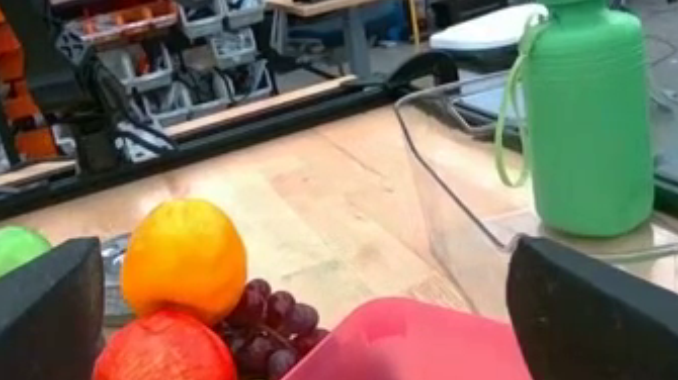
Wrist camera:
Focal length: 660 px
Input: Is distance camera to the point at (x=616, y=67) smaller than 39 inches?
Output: Yes.
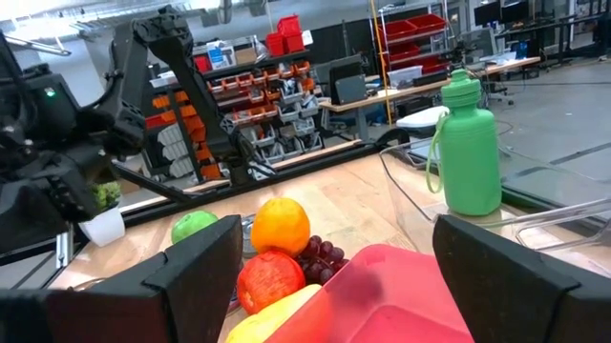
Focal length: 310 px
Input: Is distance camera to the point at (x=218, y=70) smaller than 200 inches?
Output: Yes.
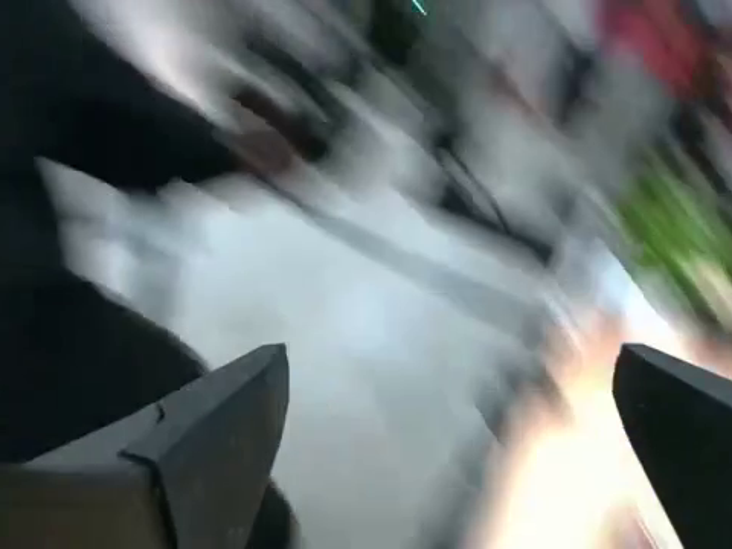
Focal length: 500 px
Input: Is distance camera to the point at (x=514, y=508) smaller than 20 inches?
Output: Yes.
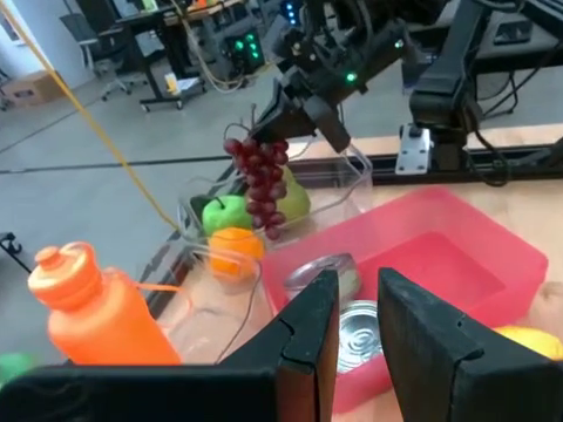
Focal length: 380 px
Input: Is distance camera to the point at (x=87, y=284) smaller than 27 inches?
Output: Yes.
